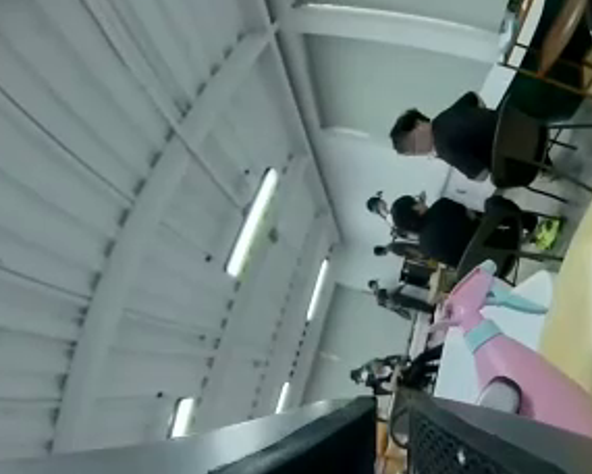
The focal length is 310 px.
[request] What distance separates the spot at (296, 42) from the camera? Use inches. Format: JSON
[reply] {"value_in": 113.8}
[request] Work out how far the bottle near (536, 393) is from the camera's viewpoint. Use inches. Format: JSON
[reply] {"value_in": 5.6}
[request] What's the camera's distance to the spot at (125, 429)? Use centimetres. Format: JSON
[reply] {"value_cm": 230.4}
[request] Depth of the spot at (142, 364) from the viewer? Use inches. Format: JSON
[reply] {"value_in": 96.7}
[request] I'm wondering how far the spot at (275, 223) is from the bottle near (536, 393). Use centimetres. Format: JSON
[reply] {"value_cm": 347.7}
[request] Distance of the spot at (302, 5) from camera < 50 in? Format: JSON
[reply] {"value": false}
